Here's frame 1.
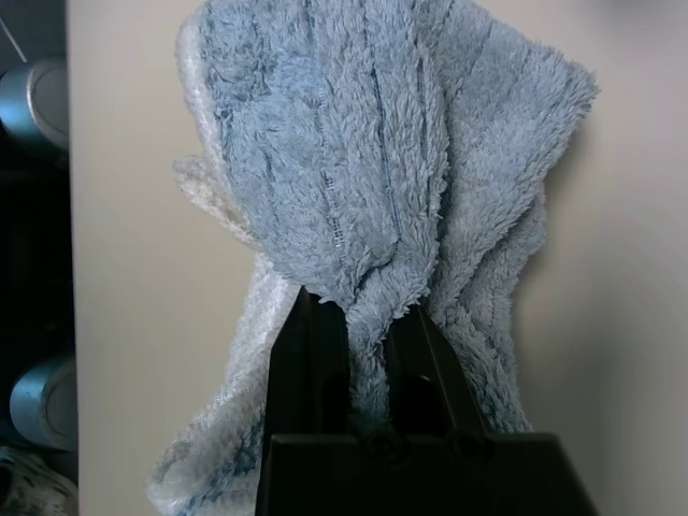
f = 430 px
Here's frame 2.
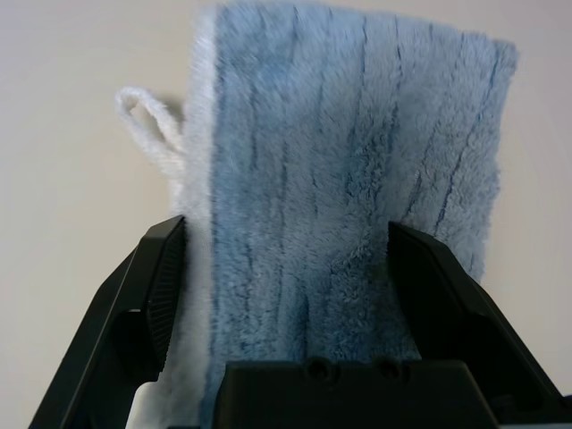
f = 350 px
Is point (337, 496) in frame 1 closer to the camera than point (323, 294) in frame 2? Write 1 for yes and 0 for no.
1

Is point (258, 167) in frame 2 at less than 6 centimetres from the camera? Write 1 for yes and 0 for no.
0

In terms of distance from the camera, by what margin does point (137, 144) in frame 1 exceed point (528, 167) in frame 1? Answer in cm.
8.6 centimetres

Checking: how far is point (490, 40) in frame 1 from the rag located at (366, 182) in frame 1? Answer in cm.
6.1 centimetres

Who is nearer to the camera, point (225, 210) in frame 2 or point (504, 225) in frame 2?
point (225, 210) in frame 2

